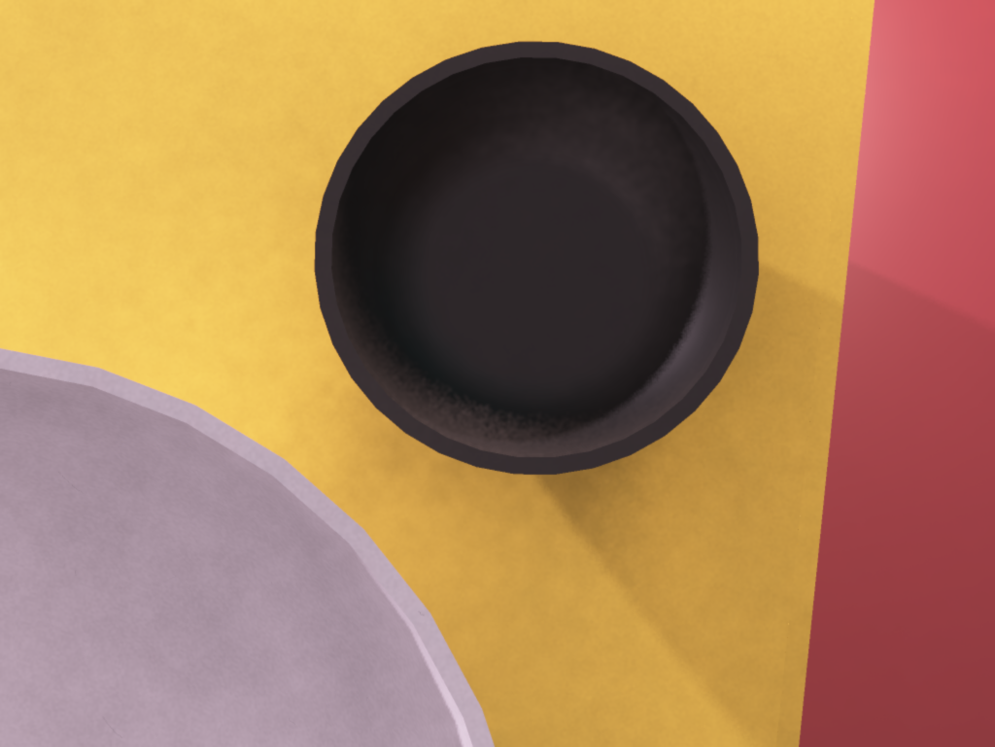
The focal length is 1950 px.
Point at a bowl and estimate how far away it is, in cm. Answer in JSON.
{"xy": [536, 258], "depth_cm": 35.8}
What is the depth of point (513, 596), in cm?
35.1
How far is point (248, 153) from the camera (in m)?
0.366
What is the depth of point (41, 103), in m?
0.367
